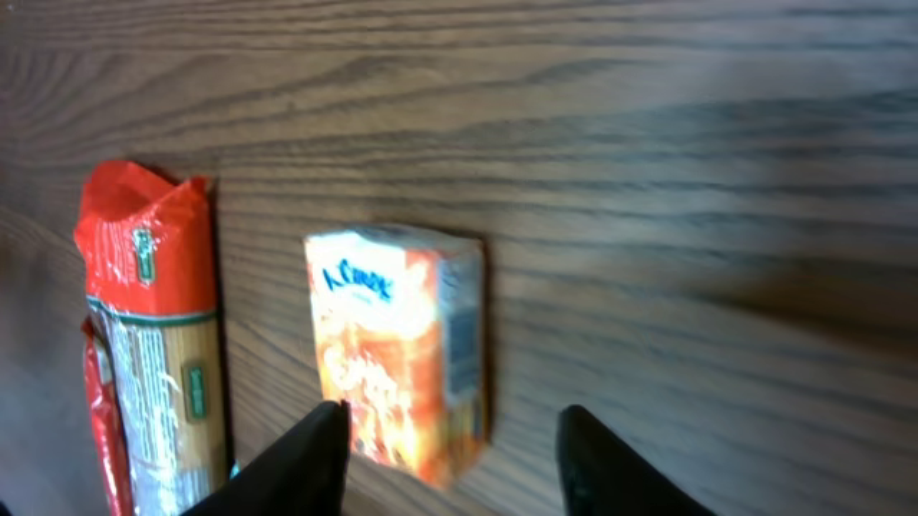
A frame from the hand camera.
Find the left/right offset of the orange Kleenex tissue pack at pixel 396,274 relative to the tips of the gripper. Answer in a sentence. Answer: Taken left-right from the claw, the orange Kleenex tissue pack at pixel 396,274 is located 1.6 cm left.
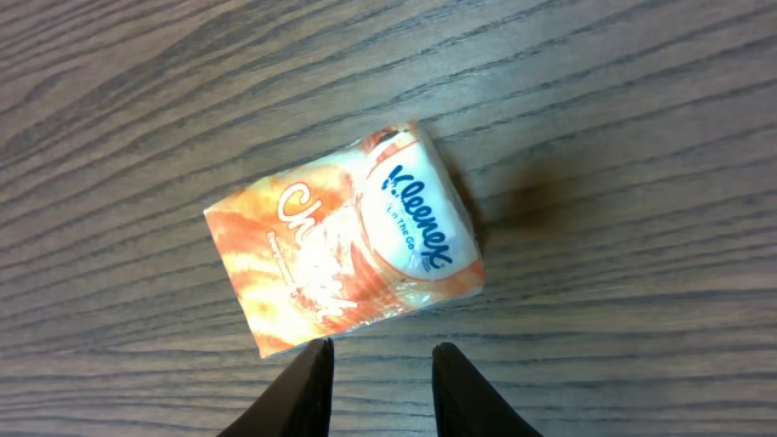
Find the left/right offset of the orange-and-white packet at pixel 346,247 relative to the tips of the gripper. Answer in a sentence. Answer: Taken left-right from the claw, the orange-and-white packet at pixel 346,247 is located 1.1 cm left.
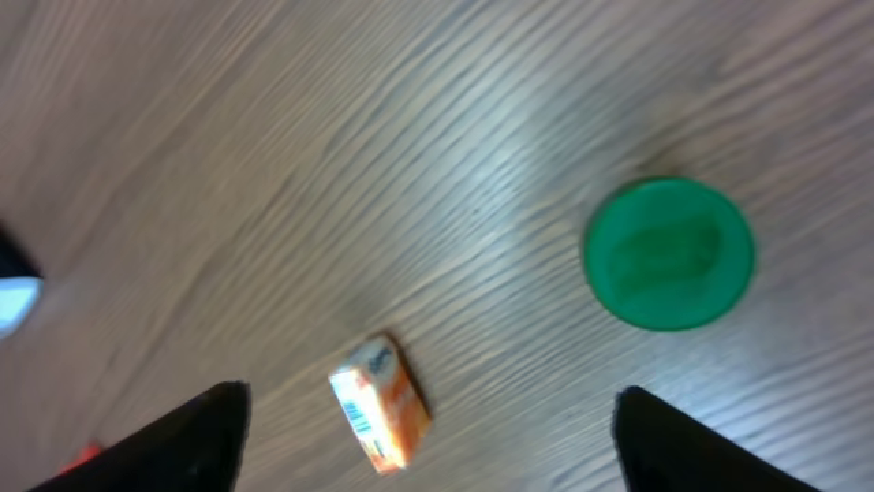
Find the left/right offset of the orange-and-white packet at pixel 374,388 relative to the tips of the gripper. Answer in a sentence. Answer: Taken left-right from the claw, the orange-and-white packet at pixel 374,388 is located 3.8 cm left.
